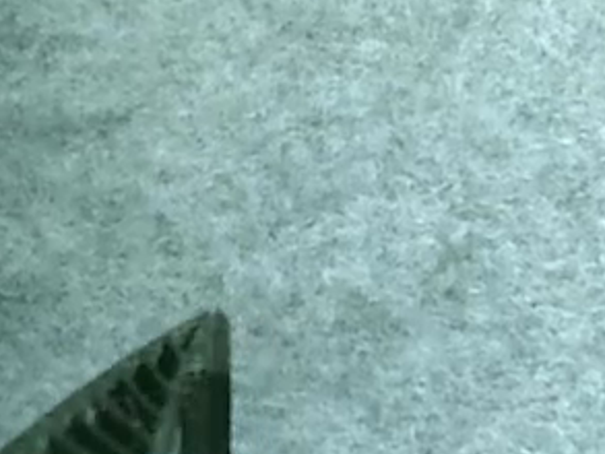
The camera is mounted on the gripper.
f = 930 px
depth from camera for the spot at 21,325
Roughly is fine.
Answer: 16 cm
Range to the spot at 603,65? Roughly is fine.
Answer: 18 cm
the camera and the spot at 562,409 more than 9 cm apart?
Answer: yes
